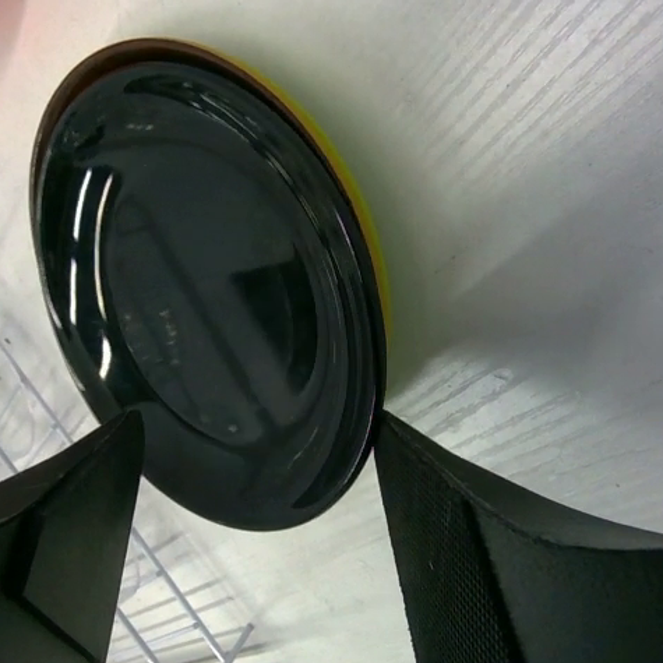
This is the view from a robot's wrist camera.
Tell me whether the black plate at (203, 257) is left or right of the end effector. left
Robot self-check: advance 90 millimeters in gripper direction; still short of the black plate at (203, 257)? Nope.
